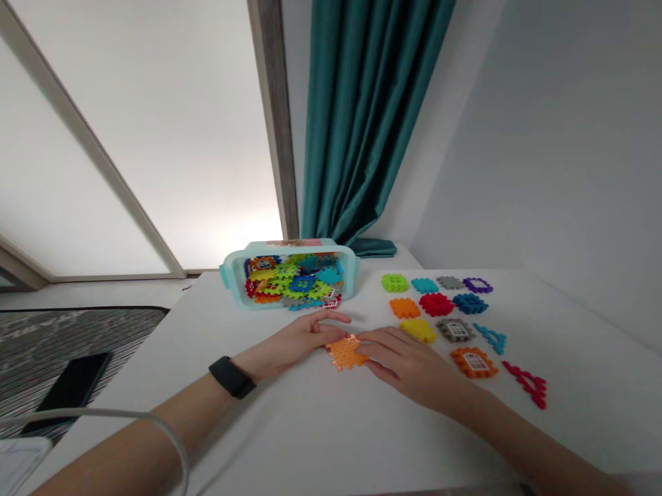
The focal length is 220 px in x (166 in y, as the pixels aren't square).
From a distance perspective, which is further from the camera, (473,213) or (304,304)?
(473,213)

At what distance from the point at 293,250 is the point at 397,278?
271mm

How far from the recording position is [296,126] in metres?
0.824

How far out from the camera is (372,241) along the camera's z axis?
1253mm

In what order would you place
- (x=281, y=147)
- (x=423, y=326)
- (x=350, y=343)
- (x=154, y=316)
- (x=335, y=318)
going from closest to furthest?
(x=350, y=343) → (x=335, y=318) → (x=423, y=326) → (x=154, y=316) → (x=281, y=147)

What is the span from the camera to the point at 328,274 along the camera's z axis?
0.489 meters

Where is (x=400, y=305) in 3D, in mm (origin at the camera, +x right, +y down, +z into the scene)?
(147, 162, 456)

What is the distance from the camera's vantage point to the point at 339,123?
697 millimetres

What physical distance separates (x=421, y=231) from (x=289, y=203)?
0.697 meters

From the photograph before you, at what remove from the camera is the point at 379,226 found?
4.001ft

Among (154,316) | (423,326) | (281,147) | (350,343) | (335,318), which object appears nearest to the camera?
(350,343)

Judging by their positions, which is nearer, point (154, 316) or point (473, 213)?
point (154, 316)

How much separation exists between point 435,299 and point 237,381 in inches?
15.65

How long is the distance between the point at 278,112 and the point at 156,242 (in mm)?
1158

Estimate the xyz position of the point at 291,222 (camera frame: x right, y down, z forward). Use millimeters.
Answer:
(-207, -178, 1129)

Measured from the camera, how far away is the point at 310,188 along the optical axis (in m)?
0.858

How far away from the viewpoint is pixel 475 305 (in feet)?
1.477

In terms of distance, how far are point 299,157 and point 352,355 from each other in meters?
0.944

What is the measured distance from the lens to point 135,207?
1.096m

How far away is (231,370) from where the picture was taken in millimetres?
264

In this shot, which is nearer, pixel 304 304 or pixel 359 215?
pixel 304 304

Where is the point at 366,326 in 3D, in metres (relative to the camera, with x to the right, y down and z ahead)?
(0.070, 0.203, 0.417)

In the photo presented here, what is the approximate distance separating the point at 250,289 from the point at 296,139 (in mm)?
802
